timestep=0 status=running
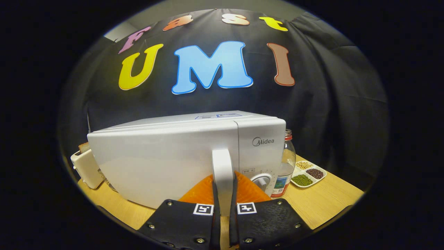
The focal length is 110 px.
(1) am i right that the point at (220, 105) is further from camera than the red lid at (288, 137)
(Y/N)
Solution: Y
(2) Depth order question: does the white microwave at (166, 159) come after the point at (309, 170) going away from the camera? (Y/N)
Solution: N
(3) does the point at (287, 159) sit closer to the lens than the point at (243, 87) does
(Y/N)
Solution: Y
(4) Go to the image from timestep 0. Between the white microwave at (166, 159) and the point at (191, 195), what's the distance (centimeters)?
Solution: About 7.0 centimetres
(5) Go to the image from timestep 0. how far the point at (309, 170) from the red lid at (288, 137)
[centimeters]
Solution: About 25.6 centimetres
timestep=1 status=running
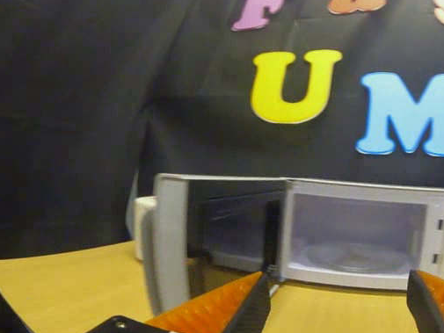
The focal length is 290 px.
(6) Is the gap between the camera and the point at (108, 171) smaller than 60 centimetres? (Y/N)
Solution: N
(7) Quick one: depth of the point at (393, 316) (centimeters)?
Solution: About 33.9 centimetres
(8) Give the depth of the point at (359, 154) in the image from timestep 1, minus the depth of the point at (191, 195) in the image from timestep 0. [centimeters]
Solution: 66.4 centimetres
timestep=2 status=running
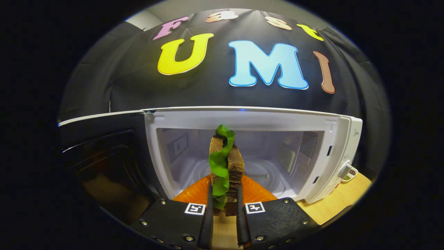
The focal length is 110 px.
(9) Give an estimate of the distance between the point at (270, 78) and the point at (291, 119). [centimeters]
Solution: About 36.0 centimetres
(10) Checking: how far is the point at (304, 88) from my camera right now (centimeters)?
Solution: About 36.9 centimetres
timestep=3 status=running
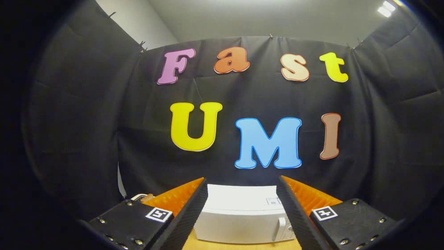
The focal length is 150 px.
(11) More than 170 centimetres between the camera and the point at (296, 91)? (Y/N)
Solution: N
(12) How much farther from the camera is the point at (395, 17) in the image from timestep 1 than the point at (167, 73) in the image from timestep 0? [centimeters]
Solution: 35.7 centimetres
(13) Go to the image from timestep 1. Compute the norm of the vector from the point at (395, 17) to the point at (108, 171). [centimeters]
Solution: About 122.6 centimetres
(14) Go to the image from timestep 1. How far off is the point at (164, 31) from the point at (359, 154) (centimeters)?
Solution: About 103.5 centimetres
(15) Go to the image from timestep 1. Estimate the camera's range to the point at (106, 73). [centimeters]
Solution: About 98.0 centimetres
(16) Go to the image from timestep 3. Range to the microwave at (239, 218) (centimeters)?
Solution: About 37.1 centimetres
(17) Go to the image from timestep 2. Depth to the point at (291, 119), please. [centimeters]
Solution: About 11.9 centimetres
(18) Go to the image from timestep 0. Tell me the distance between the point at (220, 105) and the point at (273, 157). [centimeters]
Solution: About 34.6 centimetres
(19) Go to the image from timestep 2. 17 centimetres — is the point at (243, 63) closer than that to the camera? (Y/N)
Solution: N
